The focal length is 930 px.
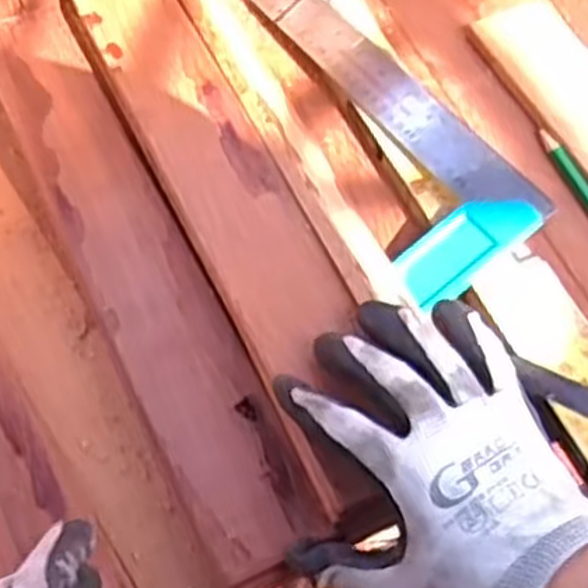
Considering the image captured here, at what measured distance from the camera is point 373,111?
24.63 inches

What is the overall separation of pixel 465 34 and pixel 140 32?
24.6 cm

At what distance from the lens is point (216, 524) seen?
1.560ft

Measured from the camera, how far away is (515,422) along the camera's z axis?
441mm

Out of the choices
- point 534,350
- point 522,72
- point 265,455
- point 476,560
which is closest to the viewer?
point 476,560

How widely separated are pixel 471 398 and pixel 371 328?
0.227 ft

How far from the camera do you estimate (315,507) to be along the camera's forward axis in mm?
480

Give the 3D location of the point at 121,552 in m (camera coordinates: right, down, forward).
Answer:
(-0.093, 0.139, 0.505)

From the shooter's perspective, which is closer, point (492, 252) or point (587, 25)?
point (492, 252)

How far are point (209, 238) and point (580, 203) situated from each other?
0.826 ft

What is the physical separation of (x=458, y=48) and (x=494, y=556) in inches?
16.15

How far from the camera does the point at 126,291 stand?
0.537 m

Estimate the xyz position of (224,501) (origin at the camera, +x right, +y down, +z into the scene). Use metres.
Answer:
(-0.036, 0.107, 0.484)

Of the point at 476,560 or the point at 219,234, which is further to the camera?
the point at 219,234

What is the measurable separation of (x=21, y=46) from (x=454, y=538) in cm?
44.3

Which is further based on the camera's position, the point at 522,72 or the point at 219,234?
the point at 522,72

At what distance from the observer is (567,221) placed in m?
0.612

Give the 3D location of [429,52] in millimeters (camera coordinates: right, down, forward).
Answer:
(100, -179, 689)

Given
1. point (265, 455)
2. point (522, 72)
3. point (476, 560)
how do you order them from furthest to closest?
point (522, 72) → point (265, 455) → point (476, 560)

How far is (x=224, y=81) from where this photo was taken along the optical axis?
23.27 inches

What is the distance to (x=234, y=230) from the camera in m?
0.534

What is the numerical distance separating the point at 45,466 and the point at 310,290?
6.91 inches

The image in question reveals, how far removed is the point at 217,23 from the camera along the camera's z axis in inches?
24.76
